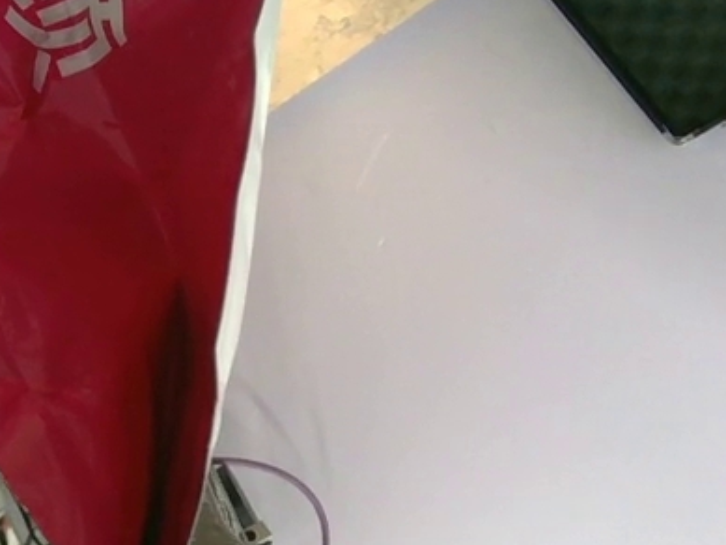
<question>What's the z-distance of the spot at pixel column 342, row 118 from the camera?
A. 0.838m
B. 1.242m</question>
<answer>A.</answer>
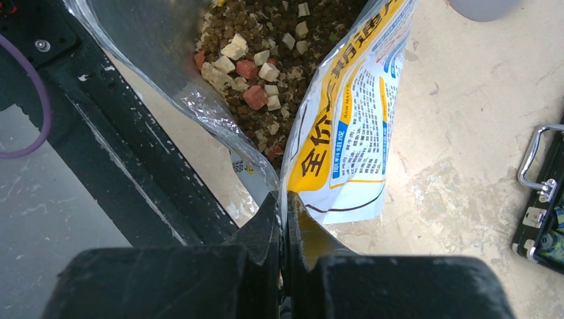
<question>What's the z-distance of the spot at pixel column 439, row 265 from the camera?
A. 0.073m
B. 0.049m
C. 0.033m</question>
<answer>C.</answer>
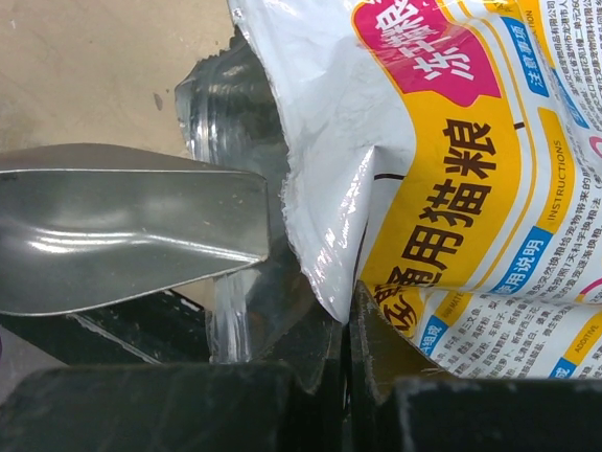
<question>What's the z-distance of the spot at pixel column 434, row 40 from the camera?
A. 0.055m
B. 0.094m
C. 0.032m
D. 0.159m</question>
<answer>D.</answer>
